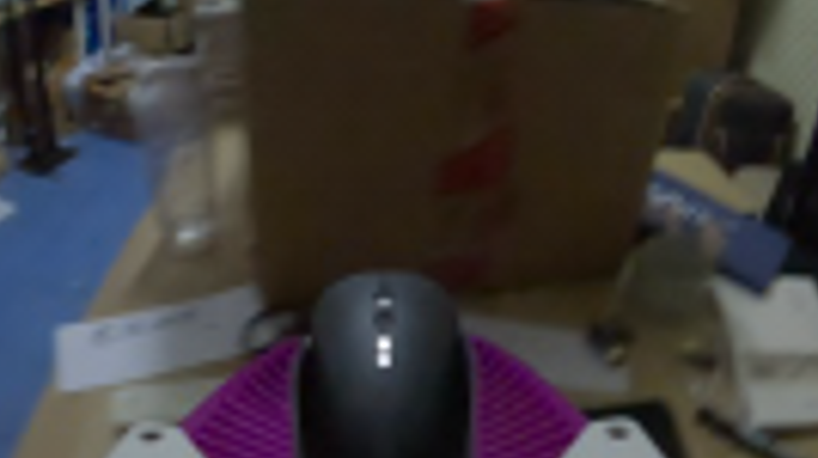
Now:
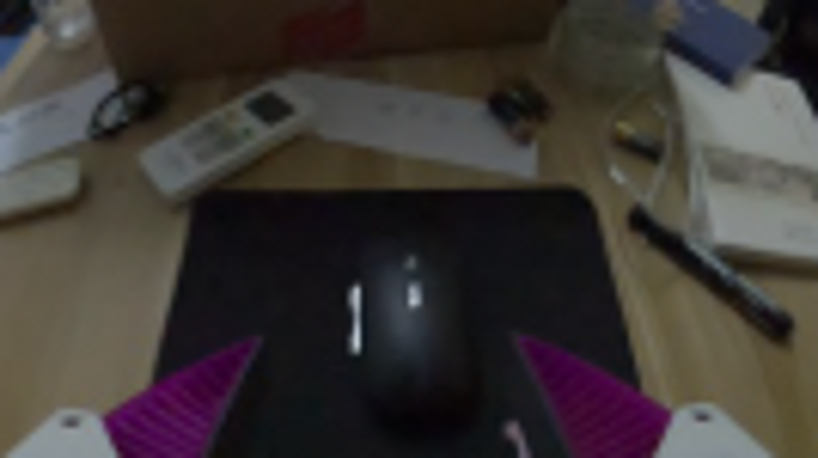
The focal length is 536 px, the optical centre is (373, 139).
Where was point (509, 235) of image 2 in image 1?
hidden
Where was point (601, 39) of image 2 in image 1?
[672, 276]
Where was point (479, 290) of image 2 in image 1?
out of view
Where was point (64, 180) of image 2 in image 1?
hidden
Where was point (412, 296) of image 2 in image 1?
out of view
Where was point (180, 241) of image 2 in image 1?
out of view
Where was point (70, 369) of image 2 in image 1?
out of view
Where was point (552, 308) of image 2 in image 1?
out of view
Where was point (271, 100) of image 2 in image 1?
hidden
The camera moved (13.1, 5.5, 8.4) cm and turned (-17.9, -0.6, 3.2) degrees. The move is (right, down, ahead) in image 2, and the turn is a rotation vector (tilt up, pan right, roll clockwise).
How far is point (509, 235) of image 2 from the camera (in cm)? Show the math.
Match in image 1: hidden, so can't triangulate
Depth ≈ 32.1 cm
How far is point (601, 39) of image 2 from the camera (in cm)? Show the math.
Match in image 1: (672, 276)
Lens distortion: too large to triangulate
Depth ≈ 41.8 cm
